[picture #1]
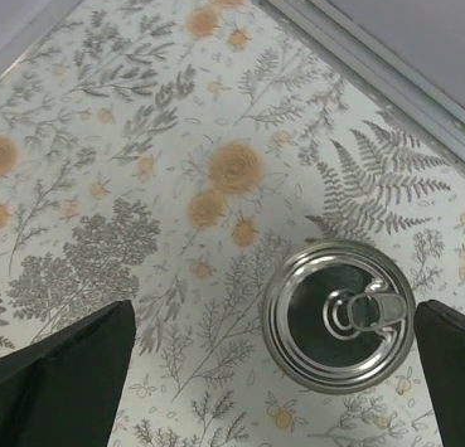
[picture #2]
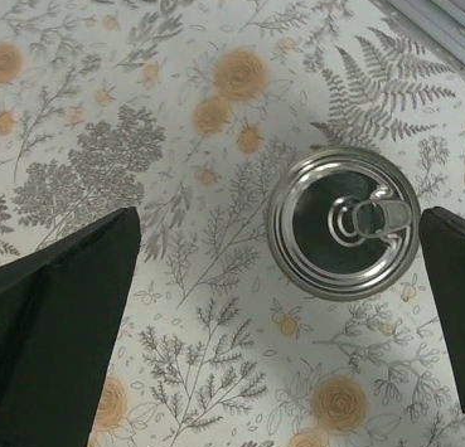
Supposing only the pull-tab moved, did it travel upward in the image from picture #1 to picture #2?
yes

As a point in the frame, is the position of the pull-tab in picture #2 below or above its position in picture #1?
above

